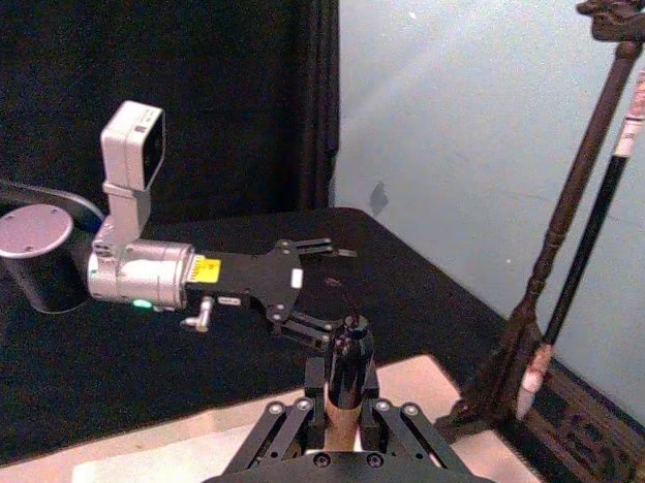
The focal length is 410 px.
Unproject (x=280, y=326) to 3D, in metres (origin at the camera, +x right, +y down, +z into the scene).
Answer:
(-0.034, 0.069, 0.328)

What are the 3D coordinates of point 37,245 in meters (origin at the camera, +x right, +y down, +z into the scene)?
(-0.219, 0.003, 0.309)

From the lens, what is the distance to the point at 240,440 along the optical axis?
0.354 m

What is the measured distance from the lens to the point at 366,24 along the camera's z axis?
758 millimetres

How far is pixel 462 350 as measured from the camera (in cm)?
48.3

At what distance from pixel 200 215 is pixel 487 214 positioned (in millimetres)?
618

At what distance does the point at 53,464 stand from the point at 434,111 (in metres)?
0.619

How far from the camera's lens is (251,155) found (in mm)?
916

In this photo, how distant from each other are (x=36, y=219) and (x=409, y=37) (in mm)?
582

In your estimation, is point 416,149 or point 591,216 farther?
point 416,149

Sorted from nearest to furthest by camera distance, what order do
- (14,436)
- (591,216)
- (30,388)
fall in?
(591,216), (14,436), (30,388)

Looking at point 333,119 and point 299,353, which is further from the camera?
point 333,119

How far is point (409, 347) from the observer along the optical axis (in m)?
0.482

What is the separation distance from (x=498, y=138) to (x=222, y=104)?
56.8 centimetres

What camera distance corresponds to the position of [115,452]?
1.118 ft

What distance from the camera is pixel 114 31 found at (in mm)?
725

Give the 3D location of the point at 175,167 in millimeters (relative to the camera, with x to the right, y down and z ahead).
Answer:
(-311, -156, 855)

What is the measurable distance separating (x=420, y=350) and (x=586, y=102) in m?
0.317

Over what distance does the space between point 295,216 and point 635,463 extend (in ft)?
2.186

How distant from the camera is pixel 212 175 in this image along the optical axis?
0.895 meters

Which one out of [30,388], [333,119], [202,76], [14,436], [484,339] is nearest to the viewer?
[14,436]

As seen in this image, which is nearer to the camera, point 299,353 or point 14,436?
point 14,436

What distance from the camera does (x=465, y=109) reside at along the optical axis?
561 millimetres
